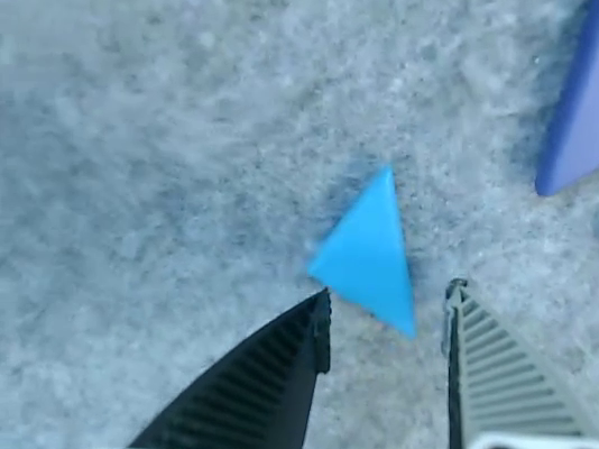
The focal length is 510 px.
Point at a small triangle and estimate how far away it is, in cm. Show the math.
Position in the image: (365, 256)
Opposite edges: (308, 265), (405, 250)
Size in pixels = √((405 − 308)² + (265 − 250)²) = 98 px
Real size ≈ 2.5 cm
Distance from the camera = focal length × real size / size in pixels = 510 × 2.5 / 98 = 13.0 cm
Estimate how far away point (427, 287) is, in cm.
13.5
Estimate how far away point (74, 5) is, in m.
0.106
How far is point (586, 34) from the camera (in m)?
0.102
